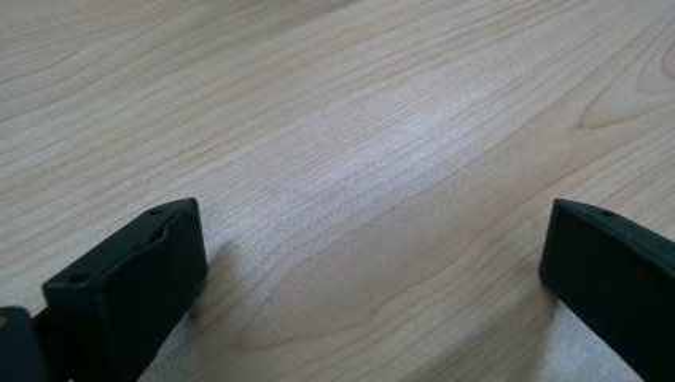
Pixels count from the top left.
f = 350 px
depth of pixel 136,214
104 millimetres.
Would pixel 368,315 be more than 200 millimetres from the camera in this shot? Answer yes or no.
No.
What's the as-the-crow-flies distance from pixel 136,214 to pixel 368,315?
75 millimetres.
